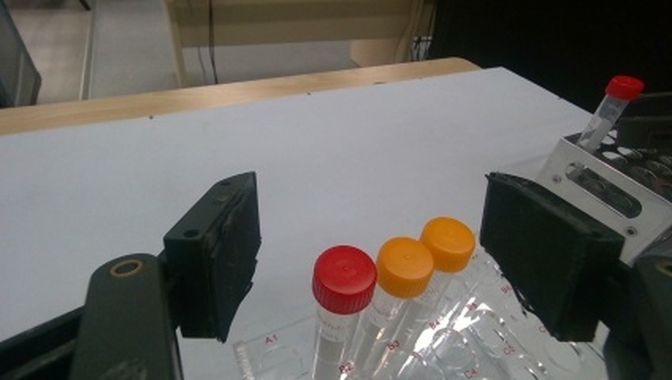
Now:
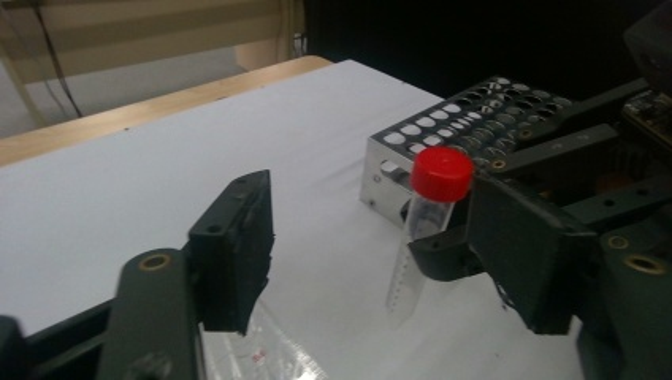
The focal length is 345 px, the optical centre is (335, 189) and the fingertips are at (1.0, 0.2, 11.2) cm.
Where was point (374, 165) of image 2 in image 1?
[558, 165]
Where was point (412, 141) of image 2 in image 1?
[604, 149]
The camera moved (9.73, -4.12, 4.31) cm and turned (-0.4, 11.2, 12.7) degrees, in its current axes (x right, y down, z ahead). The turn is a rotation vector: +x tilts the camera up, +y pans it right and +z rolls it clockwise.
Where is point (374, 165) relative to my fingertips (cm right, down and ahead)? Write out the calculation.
Match in image 1: (558, 165)
Lens distortion: small
With the camera's turn undone = (558, 165) rotated by (0.4, -11.2, -12.7) degrees = (463, 128)
Shift in x = 463 - 374 = 89 px
Pixels from centre = 463 - 335 = 128 px
Depth = (focal length * move right - pixels from centre * move ahead) / shift = (345 * 9.73 - 128 * 4.31) / 89 = (3356.85 - 551.68) / 89 = 2805.17 / 89 = 31.5 cm
Right of the camera = (x - centre x) * depth / focal length = (374 - 335) * 31.5 / 345 = 3.6 cm
Down from the camera = (y - centre y) * depth / focal length = (165 - 189) * 31.5 / 345 = -2.2 cm
From the fingertips = (right, down, depth) - fingertips = (3.6, -2.2, 31.5) - (1.0, 0.2, 11.2) = (2.6, -2.4, 20.3) cm
Is that point where the fingertips would close? no
